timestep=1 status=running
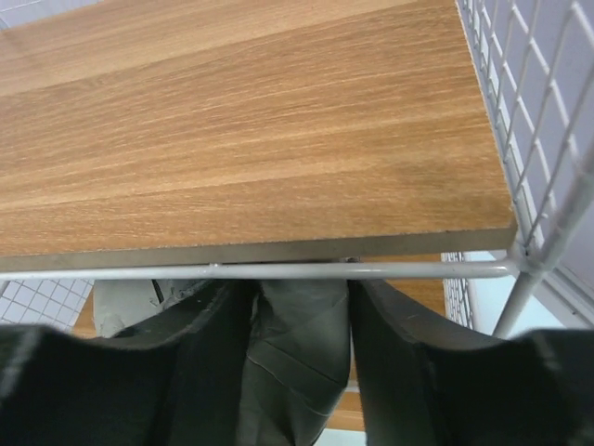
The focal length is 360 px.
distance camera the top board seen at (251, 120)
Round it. 11 centimeters.
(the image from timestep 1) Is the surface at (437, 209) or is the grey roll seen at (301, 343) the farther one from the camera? The grey roll seen at (301, 343).
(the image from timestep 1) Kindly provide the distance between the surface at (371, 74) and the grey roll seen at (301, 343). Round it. 9 centimeters.
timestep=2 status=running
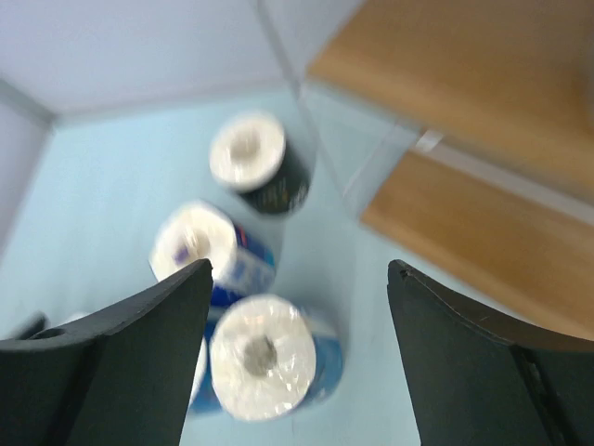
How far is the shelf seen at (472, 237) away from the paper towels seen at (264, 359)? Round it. 25 centimeters.
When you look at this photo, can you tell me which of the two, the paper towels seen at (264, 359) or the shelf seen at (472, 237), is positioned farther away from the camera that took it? The shelf.
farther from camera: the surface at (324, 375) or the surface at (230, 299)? The surface at (230, 299).
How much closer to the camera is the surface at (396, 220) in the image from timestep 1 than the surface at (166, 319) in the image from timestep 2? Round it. 3 centimeters.
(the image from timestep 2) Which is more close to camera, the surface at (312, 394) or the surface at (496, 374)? The surface at (496, 374).
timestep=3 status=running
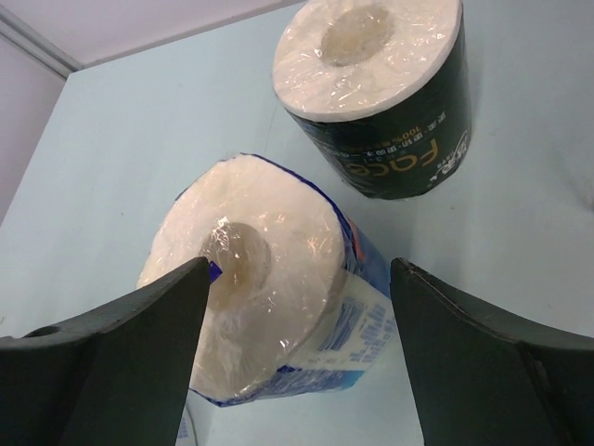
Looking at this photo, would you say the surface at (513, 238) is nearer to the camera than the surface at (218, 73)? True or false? True.
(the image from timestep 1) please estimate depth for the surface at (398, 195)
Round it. 8 centimeters.
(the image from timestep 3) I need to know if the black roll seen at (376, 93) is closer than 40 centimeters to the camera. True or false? True.
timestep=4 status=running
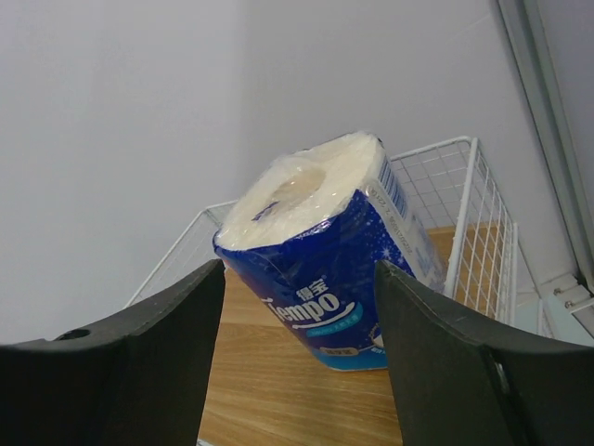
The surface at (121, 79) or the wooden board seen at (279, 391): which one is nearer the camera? The wooden board seen at (279, 391).
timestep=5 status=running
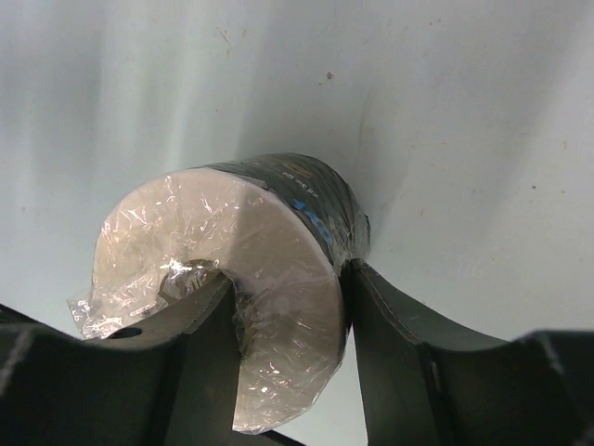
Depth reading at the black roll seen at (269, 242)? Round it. 12 centimeters.
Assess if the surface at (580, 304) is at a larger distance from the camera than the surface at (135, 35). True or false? False.
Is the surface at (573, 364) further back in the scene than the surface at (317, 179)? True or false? False.
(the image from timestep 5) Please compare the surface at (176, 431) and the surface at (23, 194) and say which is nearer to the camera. The surface at (176, 431).
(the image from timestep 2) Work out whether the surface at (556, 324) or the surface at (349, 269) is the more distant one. The surface at (349, 269).
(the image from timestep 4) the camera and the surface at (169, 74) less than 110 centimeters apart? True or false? True.
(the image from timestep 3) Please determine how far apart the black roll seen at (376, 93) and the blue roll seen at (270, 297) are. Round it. 10 centimeters.
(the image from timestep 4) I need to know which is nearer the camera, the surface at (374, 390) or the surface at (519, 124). The surface at (374, 390).
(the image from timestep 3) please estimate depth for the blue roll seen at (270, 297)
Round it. 14 centimeters.
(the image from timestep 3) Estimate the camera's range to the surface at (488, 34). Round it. 27 centimeters.
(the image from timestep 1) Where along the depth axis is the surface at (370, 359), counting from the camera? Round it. 10 centimeters.
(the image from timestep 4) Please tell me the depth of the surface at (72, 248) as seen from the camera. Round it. 55 centimeters.
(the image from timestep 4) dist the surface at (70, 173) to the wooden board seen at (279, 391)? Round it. 43 centimeters.
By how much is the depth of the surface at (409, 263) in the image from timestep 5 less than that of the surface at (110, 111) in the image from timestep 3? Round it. 26 centimeters.
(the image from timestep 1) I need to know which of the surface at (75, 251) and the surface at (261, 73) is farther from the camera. The surface at (261, 73).
